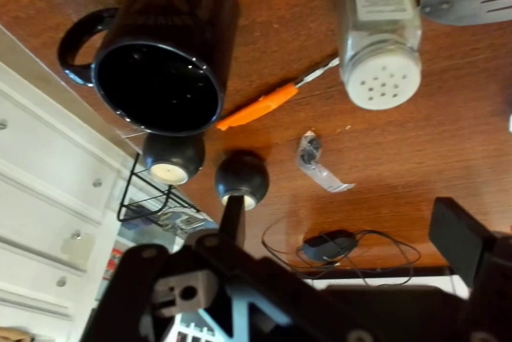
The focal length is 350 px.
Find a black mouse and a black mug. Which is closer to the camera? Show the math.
Black mouse: at (325, 247), depth ~ 60.9 cm
Black mug: at (157, 71), depth ~ 24.9 cm
Depths: 24.9 < 60.9
Answer: black mug
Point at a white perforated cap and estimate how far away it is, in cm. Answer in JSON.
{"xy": [384, 76], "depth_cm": 19.5}
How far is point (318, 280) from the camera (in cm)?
76.8
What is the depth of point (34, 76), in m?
1.368
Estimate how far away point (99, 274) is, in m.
1.521
